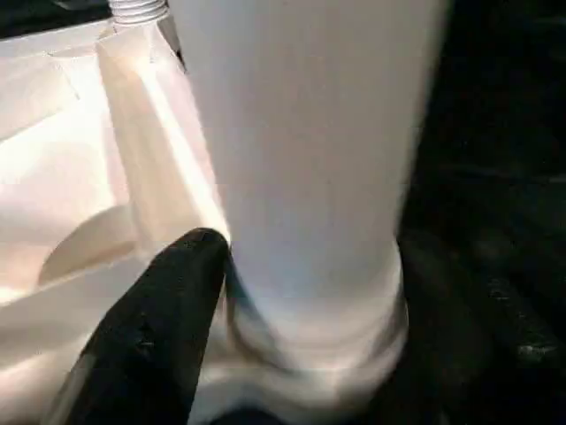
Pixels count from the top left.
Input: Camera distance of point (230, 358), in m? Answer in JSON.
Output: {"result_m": 0.095}
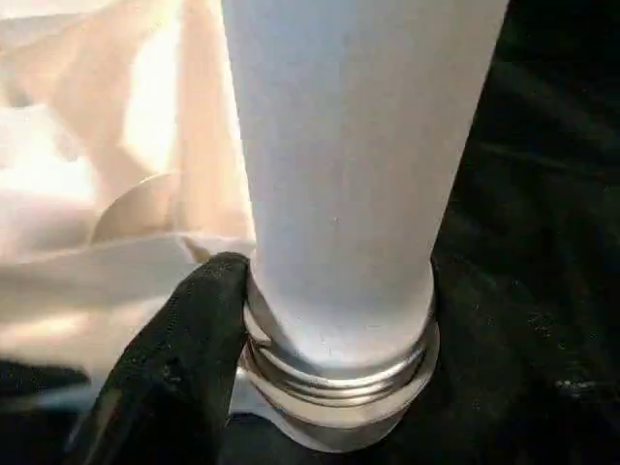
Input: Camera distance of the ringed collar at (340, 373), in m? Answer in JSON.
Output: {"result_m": 0.089}
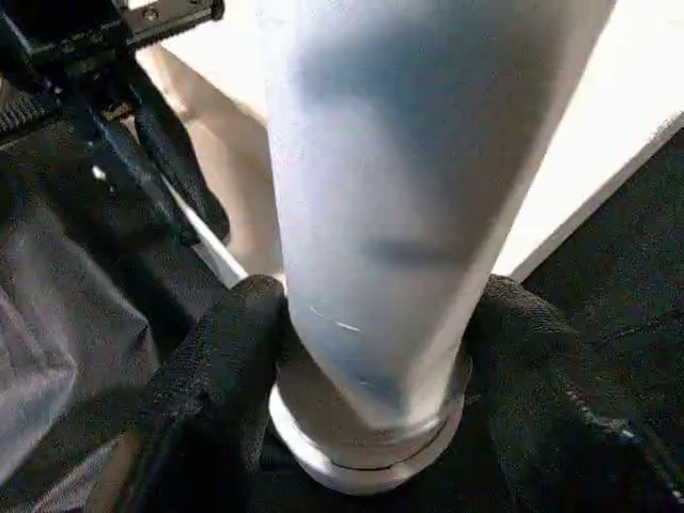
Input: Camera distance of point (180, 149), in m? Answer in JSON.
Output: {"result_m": 0.194}
